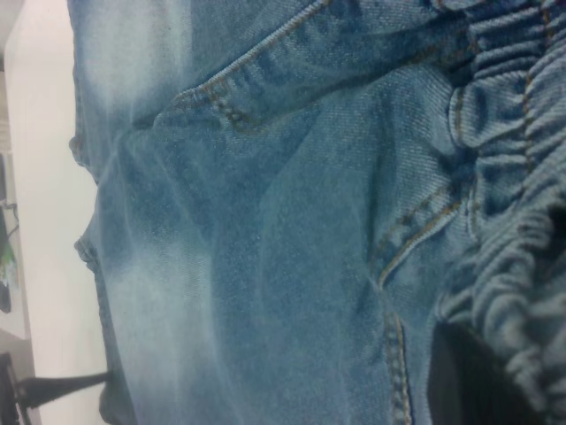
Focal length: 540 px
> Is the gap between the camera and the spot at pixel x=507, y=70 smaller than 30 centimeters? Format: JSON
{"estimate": true}
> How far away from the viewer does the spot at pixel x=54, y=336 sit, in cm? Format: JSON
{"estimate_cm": 72.6}
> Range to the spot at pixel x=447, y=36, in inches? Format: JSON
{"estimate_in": 7.1}
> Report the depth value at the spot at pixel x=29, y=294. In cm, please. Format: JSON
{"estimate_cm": 82.0}
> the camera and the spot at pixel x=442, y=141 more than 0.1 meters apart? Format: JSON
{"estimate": true}
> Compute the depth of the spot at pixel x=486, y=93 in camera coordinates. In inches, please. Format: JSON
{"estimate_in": 6.7}
